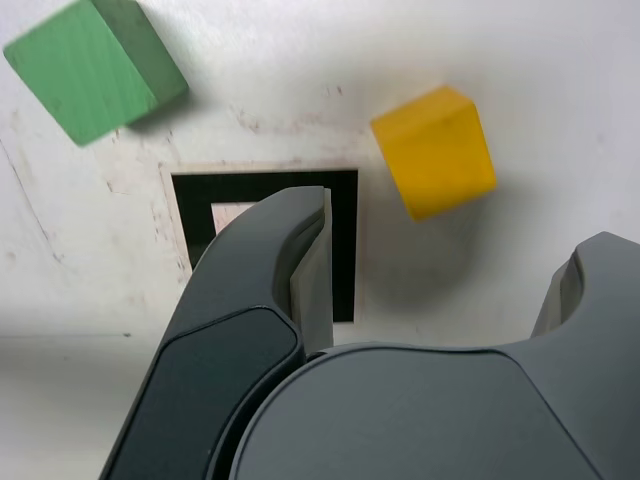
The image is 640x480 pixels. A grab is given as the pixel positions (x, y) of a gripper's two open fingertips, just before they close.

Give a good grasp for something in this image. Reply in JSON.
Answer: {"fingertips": [[363, 173], [485, 117]]}

